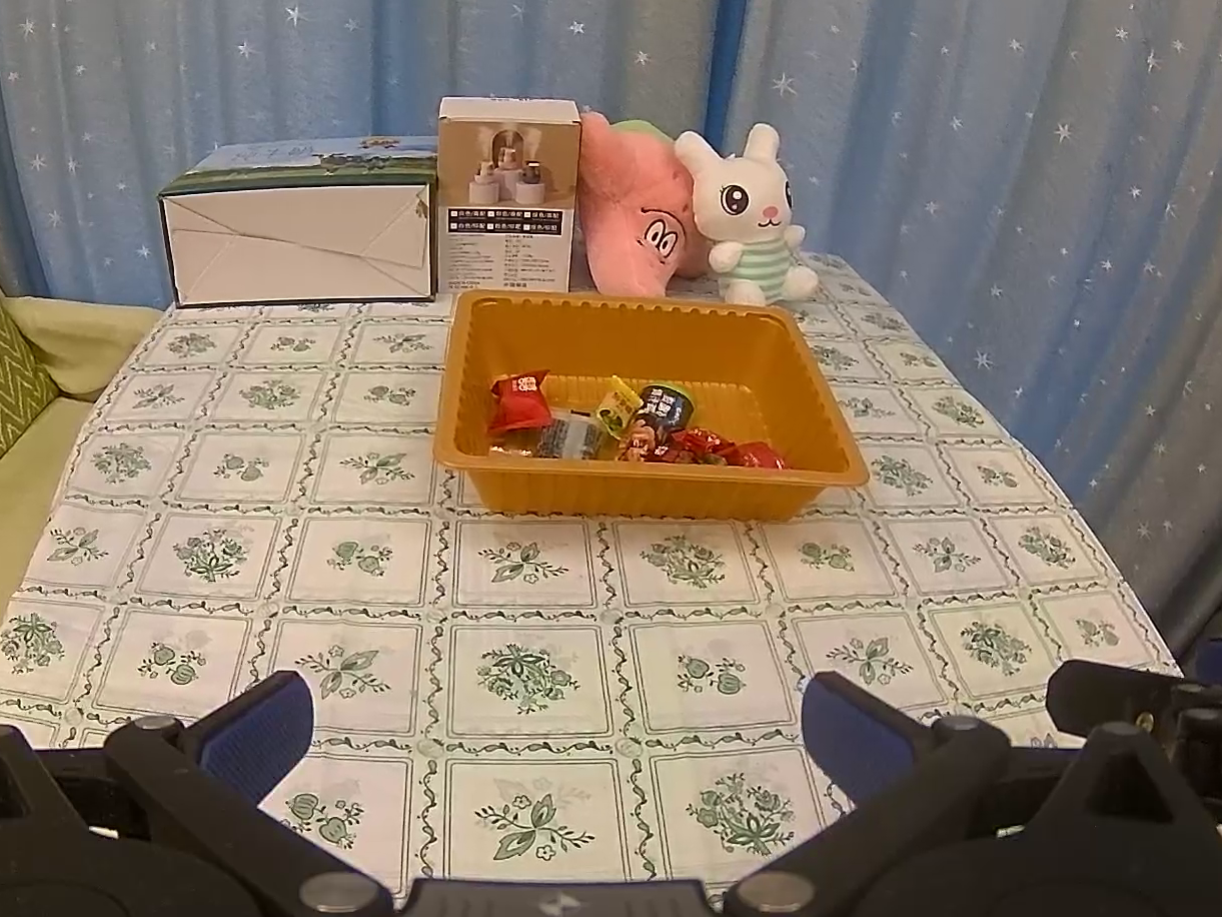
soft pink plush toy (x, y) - (639, 210)
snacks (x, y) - (615, 422)
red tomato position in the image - No red tomato in this image.
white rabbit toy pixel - (749, 220)
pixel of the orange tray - (824, 410)
